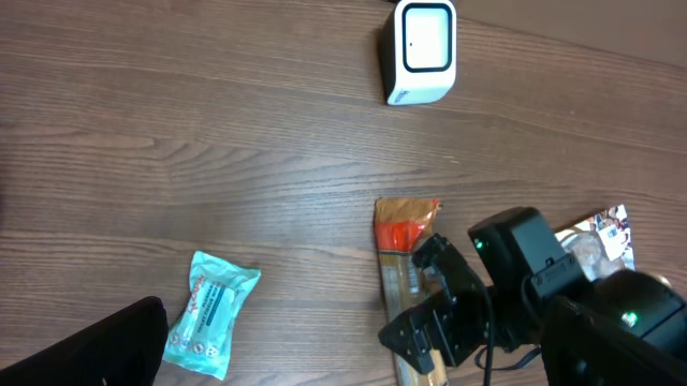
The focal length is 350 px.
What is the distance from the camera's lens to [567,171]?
22.78 inches

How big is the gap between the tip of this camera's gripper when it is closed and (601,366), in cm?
5.8

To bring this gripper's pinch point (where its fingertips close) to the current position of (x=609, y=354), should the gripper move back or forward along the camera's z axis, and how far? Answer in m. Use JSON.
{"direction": "back", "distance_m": 0.033}

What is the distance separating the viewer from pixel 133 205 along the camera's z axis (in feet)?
1.377

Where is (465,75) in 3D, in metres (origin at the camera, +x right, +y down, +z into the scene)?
(0.189, -0.188, 0.550)

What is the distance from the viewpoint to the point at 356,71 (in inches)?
19.96

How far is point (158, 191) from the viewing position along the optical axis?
0.428 meters

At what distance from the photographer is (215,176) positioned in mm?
446

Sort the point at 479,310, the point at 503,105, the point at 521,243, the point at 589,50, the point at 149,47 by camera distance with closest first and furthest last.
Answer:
the point at 521,243
the point at 479,310
the point at 149,47
the point at 503,105
the point at 589,50

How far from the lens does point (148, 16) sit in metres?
0.447

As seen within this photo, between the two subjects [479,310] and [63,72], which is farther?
[63,72]

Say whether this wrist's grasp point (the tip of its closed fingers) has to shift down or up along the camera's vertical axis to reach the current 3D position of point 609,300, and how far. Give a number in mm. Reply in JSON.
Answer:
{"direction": "down", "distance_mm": 43}

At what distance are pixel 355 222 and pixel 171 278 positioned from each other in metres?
0.243

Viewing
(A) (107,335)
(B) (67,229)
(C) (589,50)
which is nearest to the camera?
(A) (107,335)

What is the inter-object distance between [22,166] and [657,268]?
953mm

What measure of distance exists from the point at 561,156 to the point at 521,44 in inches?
7.86

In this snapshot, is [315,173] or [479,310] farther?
[315,173]

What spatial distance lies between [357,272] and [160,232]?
25.6 centimetres

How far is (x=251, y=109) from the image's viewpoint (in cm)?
46.5

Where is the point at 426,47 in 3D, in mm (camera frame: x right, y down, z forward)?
(105, -192, 454)

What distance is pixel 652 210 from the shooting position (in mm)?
613

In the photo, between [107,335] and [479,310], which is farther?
[479,310]

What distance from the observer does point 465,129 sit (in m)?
0.540

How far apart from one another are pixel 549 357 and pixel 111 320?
0.337 ft

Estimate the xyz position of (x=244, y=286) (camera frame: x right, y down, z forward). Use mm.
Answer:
(-122, 111, 417)

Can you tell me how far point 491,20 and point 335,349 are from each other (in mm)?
565

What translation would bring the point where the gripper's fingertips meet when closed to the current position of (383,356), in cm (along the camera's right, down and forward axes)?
(5.2, 18.8, 37.8)
